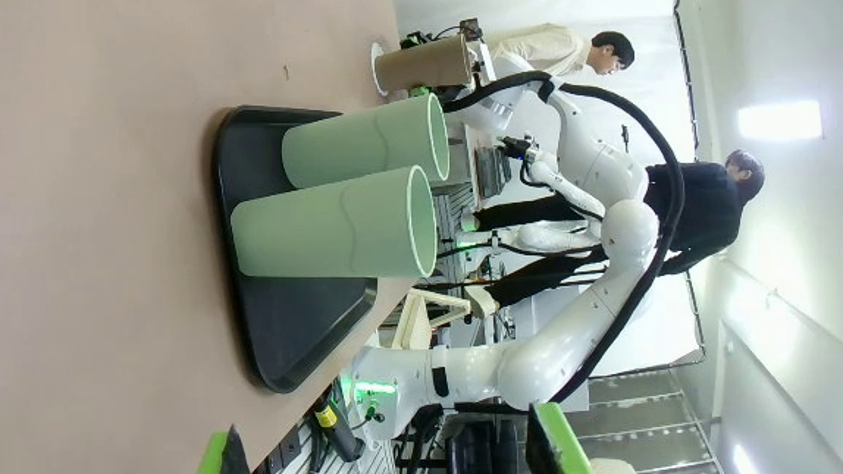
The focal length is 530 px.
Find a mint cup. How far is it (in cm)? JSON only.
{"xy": [363, 228], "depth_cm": 36.8}
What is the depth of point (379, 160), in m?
0.470
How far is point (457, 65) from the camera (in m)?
0.878
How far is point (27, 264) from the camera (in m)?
0.225
